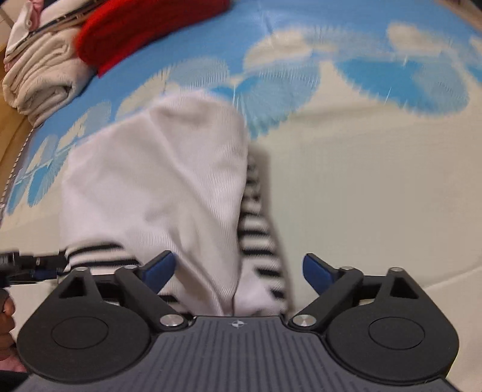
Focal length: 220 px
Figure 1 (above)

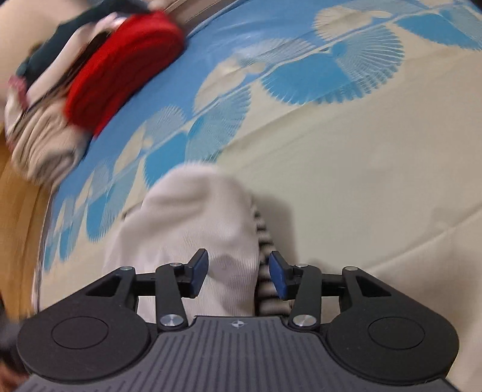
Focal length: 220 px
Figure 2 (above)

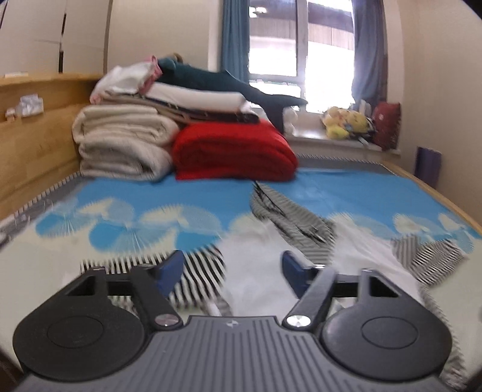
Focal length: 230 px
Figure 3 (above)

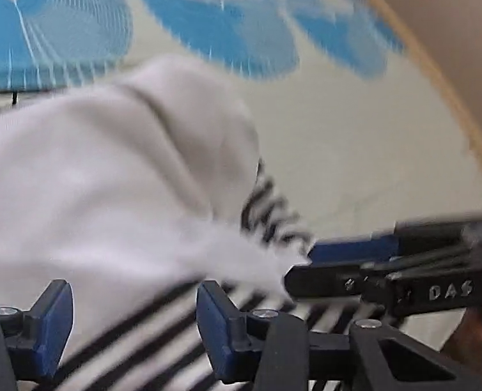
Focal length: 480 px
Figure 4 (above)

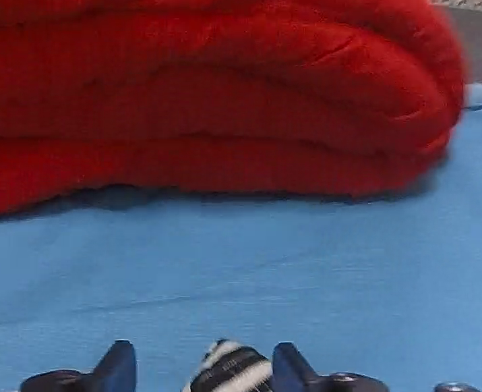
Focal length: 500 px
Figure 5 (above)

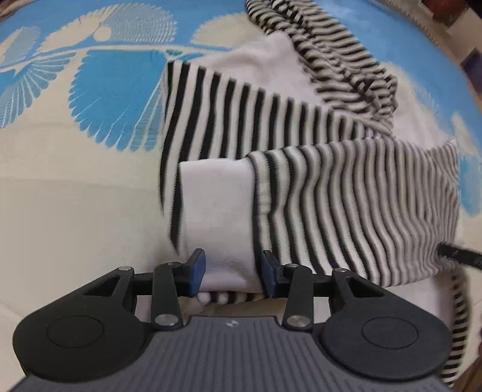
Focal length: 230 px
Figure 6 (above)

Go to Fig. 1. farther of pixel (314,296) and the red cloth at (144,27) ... the red cloth at (144,27)
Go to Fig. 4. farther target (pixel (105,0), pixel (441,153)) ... pixel (441,153)
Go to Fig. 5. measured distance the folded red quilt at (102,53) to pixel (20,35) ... 5.0 cm
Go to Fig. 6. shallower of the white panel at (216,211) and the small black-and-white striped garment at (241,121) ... the white panel
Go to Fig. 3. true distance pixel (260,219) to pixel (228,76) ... 79.5 cm
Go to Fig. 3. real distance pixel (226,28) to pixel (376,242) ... 203.0 cm
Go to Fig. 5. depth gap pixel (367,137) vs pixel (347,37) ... 5.5 cm
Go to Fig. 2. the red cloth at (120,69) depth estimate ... 61.6 cm
